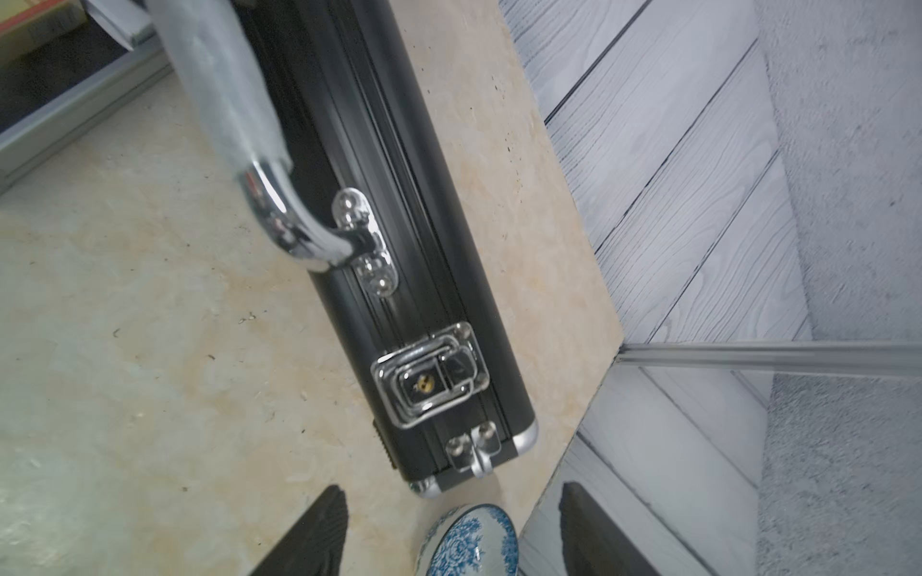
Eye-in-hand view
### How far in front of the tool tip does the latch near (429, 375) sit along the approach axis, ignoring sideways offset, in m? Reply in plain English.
The remaining forward travel before the fingers are even with the latch near (429, 375) is 0.035 m.

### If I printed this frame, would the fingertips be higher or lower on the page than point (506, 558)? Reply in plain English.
In the frame, the fingertips appear higher than point (506, 558).

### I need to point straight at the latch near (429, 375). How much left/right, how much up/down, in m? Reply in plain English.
Relative to where the gripper currently aims, the latch near (429, 375) lies 0.011 m to the left and 0.012 m up.

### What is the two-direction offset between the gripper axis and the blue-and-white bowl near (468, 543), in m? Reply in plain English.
To line the gripper up with the blue-and-white bowl near (468, 543) in its own frame, it should move 0.011 m to the right and 0.237 m down.

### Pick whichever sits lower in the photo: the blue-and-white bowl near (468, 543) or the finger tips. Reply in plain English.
In the photo, the blue-and-white bowl near (468, 543) appears lower than the finger tips.

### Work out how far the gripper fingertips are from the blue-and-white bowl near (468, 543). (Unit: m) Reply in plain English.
Right now, the blue-and-white bowl near (468, 543) is 0.265 m from the gripper tips.

